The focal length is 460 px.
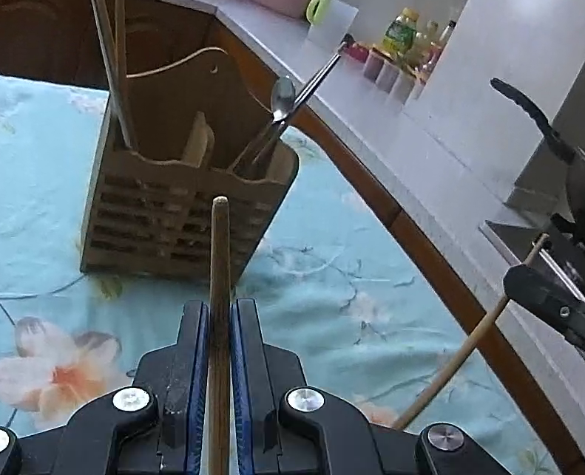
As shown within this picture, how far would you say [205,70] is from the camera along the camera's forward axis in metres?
0.335

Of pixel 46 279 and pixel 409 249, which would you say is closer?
pixel 46 279

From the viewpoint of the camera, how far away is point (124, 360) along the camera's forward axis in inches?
11.83

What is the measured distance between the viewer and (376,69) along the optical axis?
1.180 m

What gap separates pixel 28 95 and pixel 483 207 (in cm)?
74.3

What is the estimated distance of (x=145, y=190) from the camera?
31.4cm

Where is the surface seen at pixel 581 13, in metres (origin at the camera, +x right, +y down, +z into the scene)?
(0.588, -0.406, 0.681)

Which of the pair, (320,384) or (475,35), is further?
(475,35)

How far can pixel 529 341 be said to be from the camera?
48.5 centimetres

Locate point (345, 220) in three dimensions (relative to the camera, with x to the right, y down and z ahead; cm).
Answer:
(7.0, -2.2, 61.0)

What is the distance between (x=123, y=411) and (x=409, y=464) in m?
0.049

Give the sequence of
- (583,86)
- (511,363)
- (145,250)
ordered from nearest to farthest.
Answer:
(145,250)
(511,363)
(583,86)

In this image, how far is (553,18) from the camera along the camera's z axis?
0.735m

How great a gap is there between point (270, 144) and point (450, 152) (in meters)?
0.705

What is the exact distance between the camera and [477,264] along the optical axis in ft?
1.856

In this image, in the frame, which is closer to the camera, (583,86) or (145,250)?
(145,250)

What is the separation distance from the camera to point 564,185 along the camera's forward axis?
2.980ft

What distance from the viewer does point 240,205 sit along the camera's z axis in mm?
353

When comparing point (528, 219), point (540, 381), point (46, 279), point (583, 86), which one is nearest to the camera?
point (46, 279)

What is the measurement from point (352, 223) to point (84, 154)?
353mm

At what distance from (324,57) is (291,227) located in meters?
0.826

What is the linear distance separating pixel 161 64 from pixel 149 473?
1.399 metres

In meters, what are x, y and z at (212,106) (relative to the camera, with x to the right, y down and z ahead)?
(-0.063, -0.106, 0.354)
